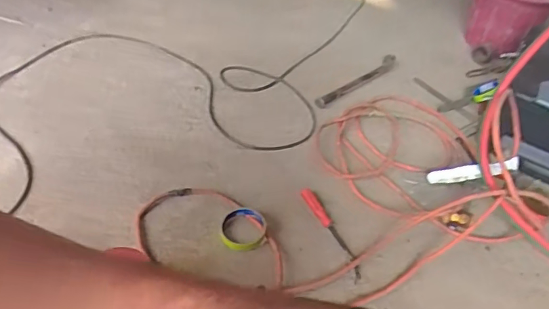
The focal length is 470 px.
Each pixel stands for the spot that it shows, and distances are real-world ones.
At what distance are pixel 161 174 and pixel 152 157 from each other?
0.242 ft

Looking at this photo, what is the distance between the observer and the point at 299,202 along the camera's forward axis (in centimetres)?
93.1

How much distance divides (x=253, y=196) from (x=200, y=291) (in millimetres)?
727

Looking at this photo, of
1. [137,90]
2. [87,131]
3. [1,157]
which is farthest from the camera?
[137,90]

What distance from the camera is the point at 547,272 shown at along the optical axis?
3.004 ft

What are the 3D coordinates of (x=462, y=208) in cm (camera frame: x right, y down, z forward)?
(38.7, 11.1, 96.6)

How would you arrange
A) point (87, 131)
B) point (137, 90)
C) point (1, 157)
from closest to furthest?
point (1, 157) → point (87, 131) → point (137, 90)

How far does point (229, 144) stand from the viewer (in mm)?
1049

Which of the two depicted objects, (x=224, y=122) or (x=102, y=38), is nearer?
(x=224, y=122)

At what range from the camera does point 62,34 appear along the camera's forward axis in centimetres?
125.9

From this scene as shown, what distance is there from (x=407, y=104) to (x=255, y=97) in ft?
1.312

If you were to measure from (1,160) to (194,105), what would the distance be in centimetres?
42.9

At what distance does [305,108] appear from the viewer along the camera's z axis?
3.877 feet

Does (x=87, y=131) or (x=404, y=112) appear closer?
(x=87, y=131)

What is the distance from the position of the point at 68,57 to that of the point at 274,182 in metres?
0.612

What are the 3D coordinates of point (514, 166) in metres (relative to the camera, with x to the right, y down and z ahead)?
(0.476, 0.023, 0.928)

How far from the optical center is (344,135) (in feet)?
3.649

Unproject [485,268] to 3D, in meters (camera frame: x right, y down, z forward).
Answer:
(0.411, 0.221, 0.914)

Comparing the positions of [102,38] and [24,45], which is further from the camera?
[102,38]

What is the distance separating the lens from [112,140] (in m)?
1.023

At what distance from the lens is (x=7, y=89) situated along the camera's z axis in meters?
1.012

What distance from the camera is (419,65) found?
1.463 m

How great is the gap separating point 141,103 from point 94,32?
1.019ft
